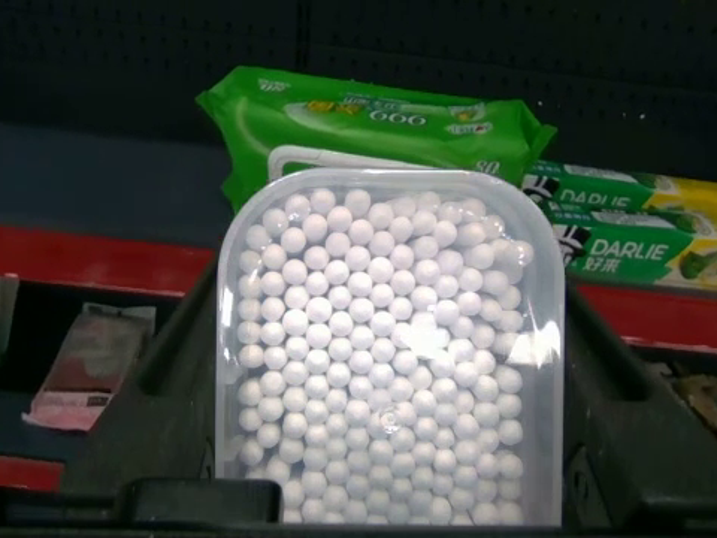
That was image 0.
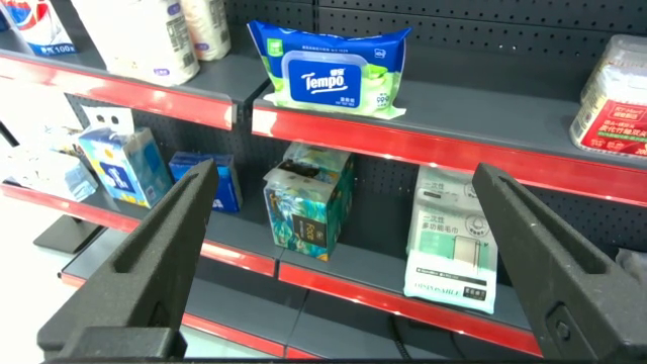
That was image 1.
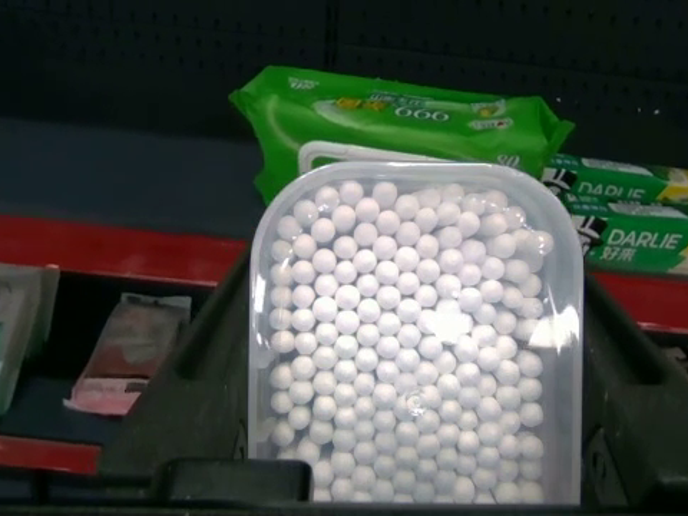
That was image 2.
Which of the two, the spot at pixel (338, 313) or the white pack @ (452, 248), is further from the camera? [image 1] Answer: The spot at pixel (338, 313) is the more distant one.
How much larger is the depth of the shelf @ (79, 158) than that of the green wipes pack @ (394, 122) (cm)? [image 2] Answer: Approximately 13.8 centimeters.
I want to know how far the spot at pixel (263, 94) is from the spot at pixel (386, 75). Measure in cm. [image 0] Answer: Just about 28.9 centimeters.
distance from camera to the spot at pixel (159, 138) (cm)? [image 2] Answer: Approximately 46.6 centimeters.
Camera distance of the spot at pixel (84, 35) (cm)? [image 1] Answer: 62.9 centimeters, roughly.
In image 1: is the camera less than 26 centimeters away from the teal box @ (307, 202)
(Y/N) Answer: N
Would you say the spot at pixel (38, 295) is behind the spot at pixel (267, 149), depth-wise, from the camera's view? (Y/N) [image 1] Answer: Y
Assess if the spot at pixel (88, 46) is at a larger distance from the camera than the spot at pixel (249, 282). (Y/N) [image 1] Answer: N
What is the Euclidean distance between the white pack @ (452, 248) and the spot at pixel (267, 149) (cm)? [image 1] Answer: 51.7 centimeters
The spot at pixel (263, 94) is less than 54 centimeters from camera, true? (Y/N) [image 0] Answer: Y
